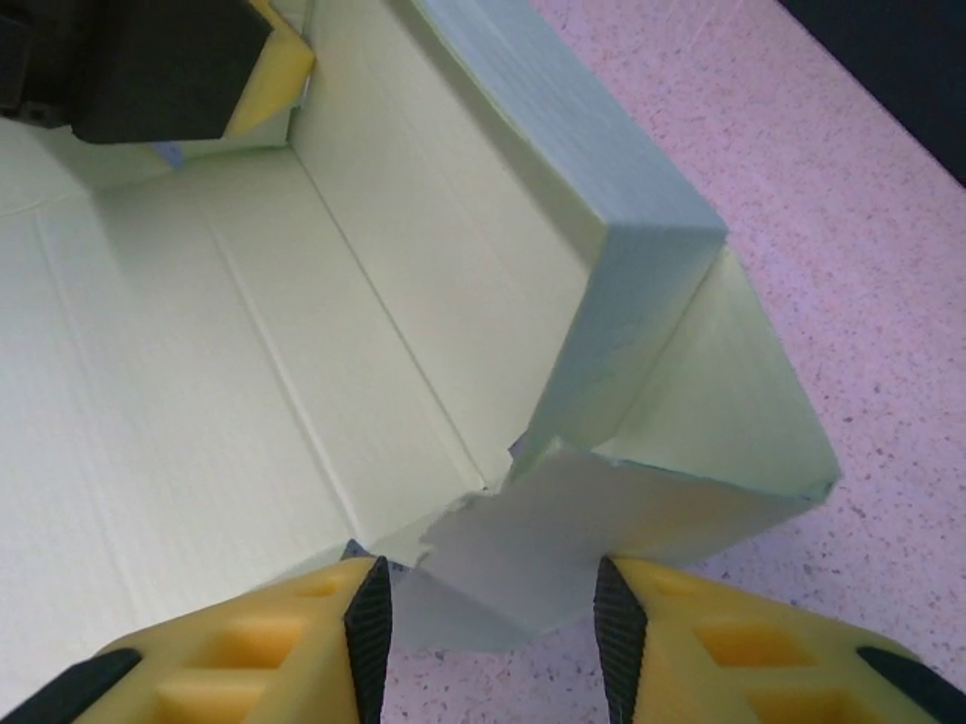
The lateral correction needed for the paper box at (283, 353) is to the left.
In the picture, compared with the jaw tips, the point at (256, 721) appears lower.
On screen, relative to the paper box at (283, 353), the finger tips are lower.
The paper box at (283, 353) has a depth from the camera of 7.2in.
